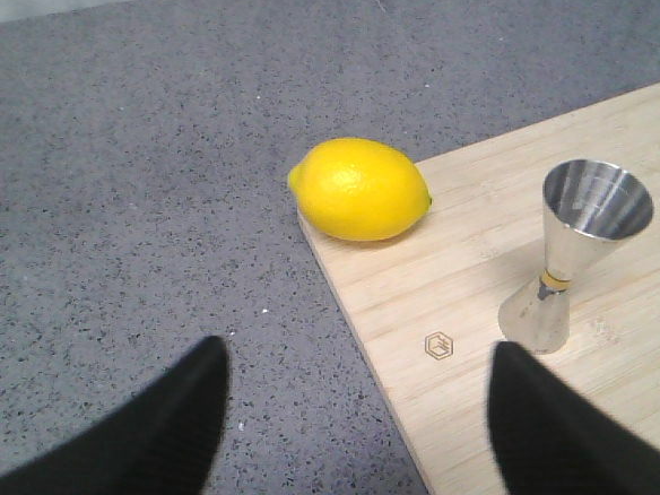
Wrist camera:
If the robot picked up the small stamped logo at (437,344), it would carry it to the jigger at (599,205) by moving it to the right in the frame.
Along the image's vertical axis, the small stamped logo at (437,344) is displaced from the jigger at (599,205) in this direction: down.
